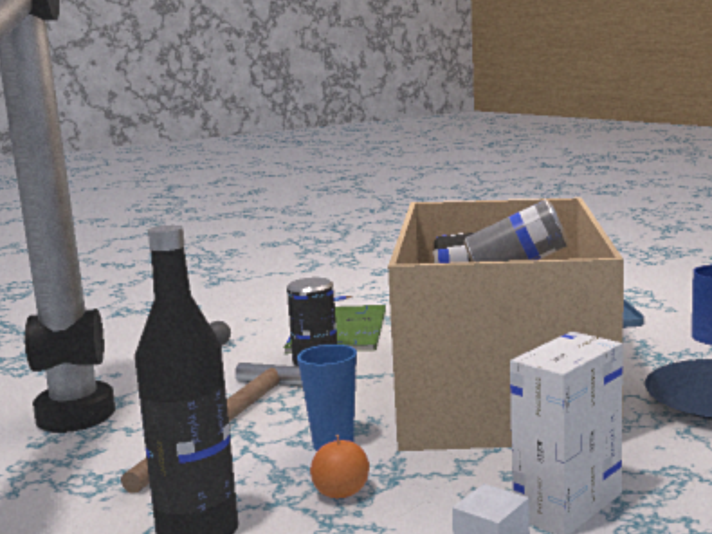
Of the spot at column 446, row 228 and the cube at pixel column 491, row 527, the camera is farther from the spot at column 446, row 228.
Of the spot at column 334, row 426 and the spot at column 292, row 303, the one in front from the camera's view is the spot at column 334, row 426.
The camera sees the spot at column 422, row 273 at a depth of 97.1 centimetres.
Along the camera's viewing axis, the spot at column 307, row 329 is 128.7 centimetres out.
